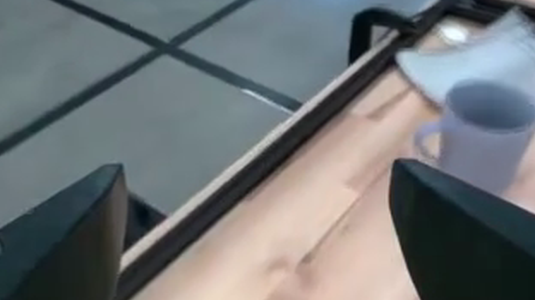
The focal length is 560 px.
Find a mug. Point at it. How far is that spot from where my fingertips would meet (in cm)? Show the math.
Where the fingertips would meet: pixel (256, 186), depth ≈ 11.0 cm
Mug: pixel (491, 107), depth ≈ 57.8 cm
Ahead = object depth - fingertip depth = 57.8 - 11.0 = 46.8 cm
Right of the fingertips ≈ 28.9 cm
Down from the fingertips ≈ -0.1 cm
Distance = √(ahead² + right² + down²) = √(46.8² + 28.9² + (-0.1)²) = 55.0 cm
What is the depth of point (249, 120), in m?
1.992
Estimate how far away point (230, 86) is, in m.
2.164
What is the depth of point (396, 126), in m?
0.685
